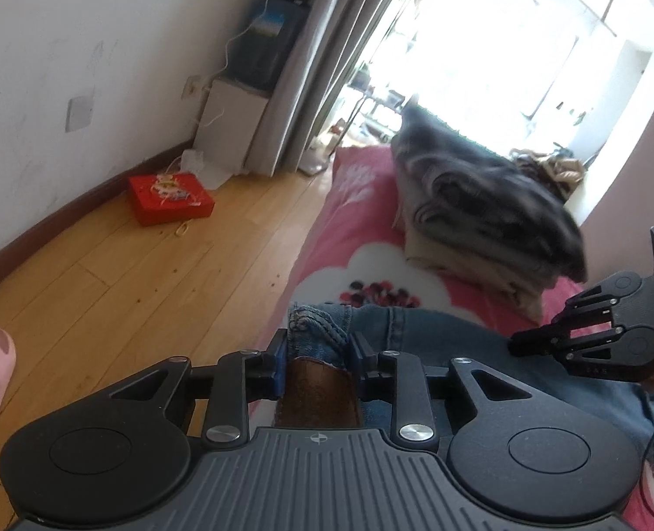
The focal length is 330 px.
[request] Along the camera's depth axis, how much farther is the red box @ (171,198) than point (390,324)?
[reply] 70.1 centimeters
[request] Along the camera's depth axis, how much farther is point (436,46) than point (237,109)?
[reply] 115.2 centimeters
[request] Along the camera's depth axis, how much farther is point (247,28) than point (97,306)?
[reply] 33.0 centimeters
